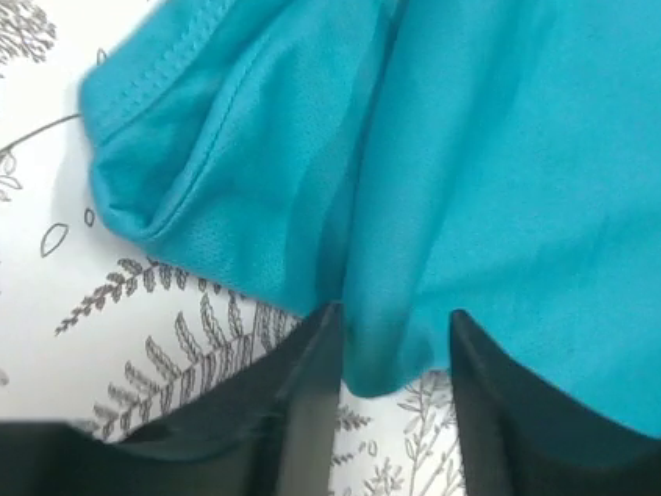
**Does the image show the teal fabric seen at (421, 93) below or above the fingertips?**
above

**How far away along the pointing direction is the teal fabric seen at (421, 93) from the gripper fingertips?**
48 mm

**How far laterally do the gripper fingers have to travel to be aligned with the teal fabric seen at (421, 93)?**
right 7 mm

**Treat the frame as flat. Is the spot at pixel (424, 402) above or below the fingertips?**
below

